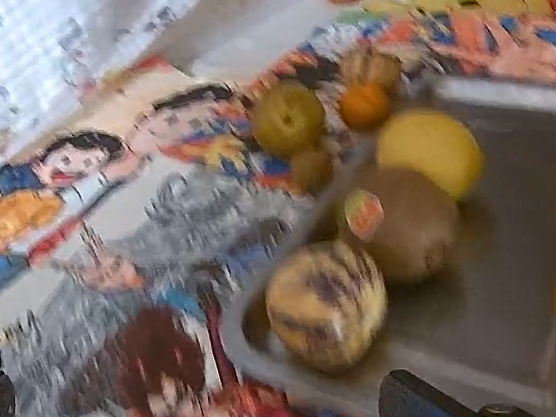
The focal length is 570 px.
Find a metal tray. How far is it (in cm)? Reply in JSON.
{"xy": [493, 315], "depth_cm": 24.1}
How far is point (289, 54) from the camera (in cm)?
53.7
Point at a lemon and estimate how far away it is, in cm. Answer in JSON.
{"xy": [429, 153], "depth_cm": 28.6}
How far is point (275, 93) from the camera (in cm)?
36.3
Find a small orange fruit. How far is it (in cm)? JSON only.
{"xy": [364, 104], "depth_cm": 38.0}
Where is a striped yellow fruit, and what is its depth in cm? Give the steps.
Location: (327, 308)
Edges: (296, 360), (353, 249)
Size in the image = √((353 - 296)² + (360 - 249)²) = 125 px
True size ≈ 5.3 cm
Depth = focal length · true size / size in the image = 570 · 5.3 / 125 = 24.2 cm
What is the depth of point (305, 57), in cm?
52.4
